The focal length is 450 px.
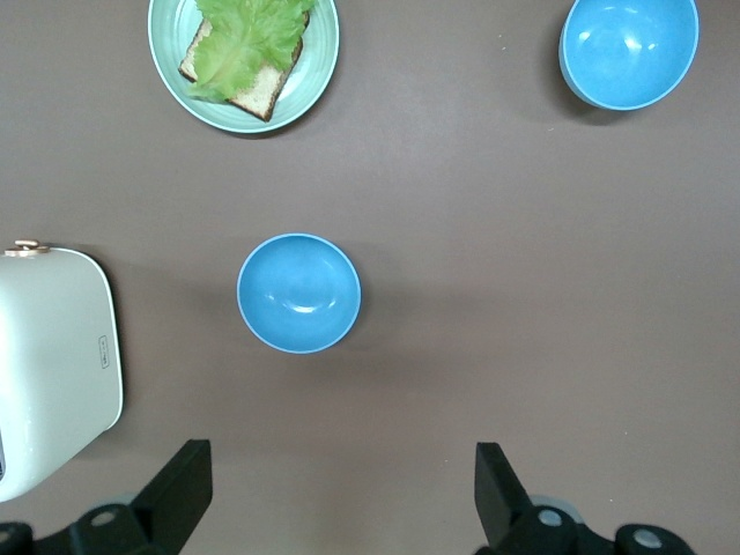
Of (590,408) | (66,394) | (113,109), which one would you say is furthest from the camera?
(590,408)

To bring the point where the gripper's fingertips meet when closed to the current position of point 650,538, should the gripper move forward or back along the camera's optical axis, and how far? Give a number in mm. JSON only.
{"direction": "back", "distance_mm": 71}

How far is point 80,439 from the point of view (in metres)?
0.479

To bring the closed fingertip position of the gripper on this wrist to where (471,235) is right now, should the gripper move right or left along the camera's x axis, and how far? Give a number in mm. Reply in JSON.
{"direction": "right", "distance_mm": 126}

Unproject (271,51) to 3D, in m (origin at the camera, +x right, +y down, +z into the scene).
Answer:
(-0.106, -0.239, 0.460)

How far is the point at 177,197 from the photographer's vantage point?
0.522 metres

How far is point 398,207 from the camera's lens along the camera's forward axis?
1.722 ft

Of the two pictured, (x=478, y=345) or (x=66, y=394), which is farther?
(x=478, y=345)

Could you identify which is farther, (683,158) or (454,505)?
(454,505)

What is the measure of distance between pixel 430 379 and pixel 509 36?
40.8cm

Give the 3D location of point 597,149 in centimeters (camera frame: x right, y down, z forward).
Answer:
(25.7, -15.3, 51.2)

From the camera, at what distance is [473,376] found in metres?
0.564

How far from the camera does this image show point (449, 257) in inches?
21.10

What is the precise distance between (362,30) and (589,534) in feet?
1.687

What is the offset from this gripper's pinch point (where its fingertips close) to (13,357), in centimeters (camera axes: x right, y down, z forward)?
(-30.2, 0.3, 22.1)

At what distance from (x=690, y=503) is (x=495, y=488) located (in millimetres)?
664

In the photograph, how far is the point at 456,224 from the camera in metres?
0.529

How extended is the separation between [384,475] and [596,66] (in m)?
0.553

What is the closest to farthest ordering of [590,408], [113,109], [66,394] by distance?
[66,394]
[113,109]
[590,408]

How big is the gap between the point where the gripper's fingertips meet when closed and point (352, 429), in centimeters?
43.4

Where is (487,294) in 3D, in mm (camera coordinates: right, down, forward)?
(138, 14, 544)

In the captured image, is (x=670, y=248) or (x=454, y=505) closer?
(x=670, y=248)

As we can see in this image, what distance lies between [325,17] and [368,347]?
1.228ft

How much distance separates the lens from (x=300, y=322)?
21.11 inches

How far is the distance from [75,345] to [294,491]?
32.5 cm

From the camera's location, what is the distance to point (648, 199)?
0.523 meters

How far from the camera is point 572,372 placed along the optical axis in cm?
56.3
